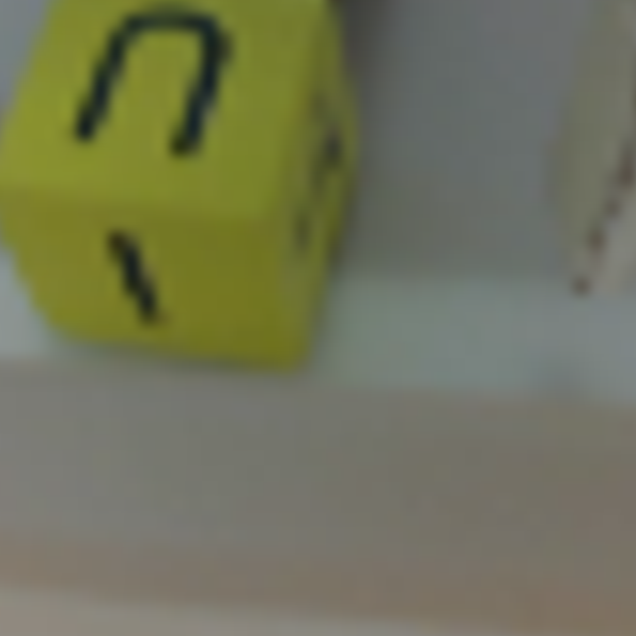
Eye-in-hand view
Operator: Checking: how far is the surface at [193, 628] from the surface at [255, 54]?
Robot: 61 millimeters
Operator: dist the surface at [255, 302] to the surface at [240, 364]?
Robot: 14 millimeters
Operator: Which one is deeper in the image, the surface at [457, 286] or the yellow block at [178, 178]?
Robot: the surface at [457, 286]
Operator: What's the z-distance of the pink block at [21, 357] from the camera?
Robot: not visible
